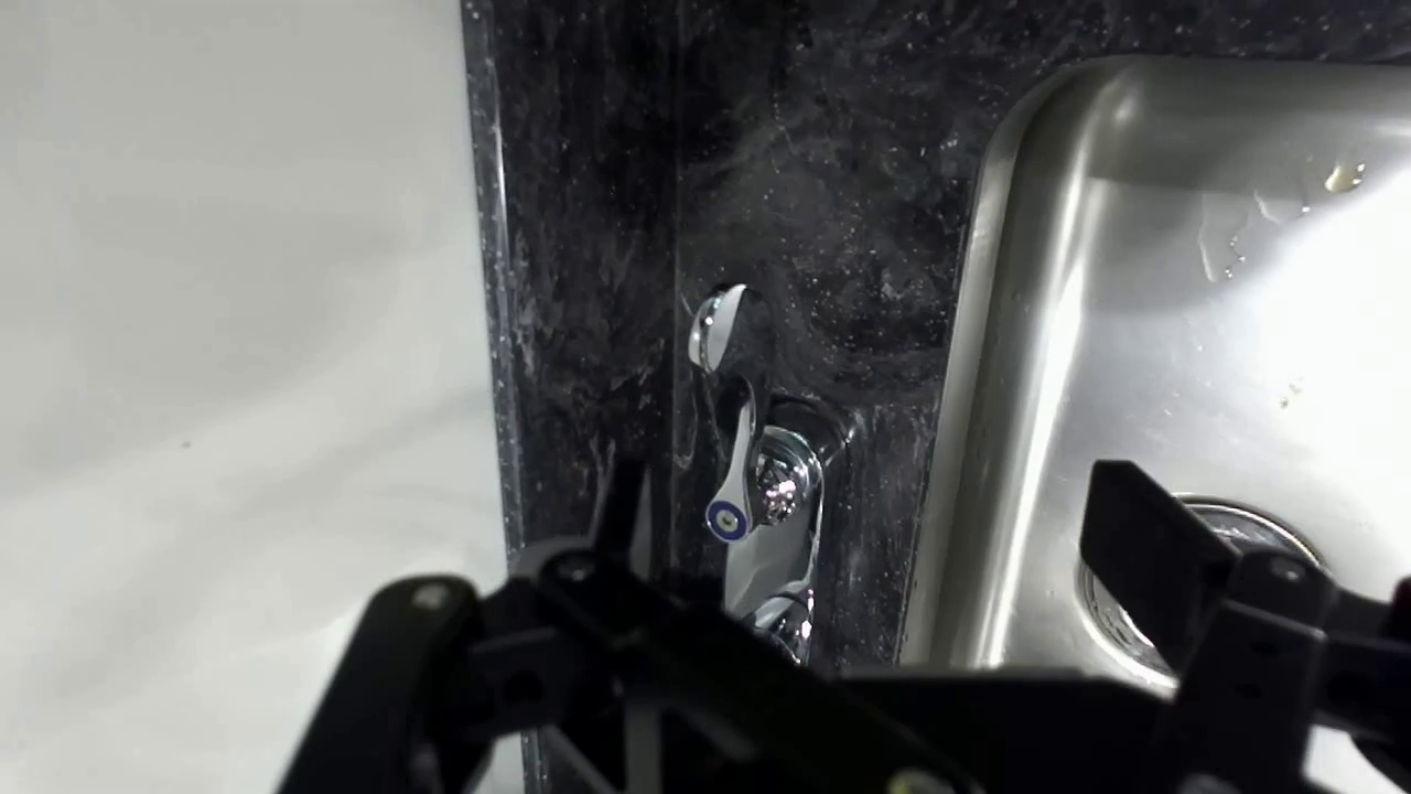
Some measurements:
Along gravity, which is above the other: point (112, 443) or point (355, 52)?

Point (112, 443).

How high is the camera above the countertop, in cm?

About 29.4 cm.

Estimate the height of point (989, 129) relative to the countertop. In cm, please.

About 0.0 cm.

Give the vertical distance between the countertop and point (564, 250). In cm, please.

About 7.6 cm.

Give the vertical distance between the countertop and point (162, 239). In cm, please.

About 19.9 cm.

